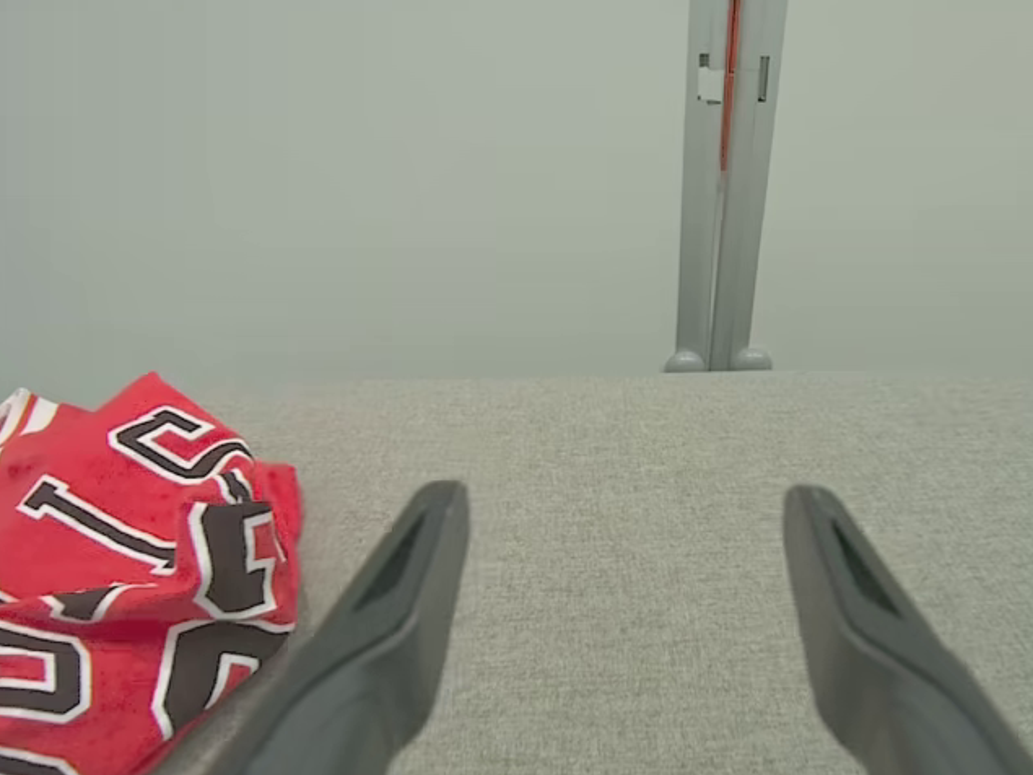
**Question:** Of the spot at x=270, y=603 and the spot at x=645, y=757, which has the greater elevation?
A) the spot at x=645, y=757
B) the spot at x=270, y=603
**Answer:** B

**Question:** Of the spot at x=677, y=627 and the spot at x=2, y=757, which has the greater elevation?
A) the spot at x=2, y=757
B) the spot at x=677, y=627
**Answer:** A

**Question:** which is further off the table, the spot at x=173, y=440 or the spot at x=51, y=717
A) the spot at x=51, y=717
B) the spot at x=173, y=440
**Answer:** B

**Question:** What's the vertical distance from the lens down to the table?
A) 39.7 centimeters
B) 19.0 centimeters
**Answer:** B

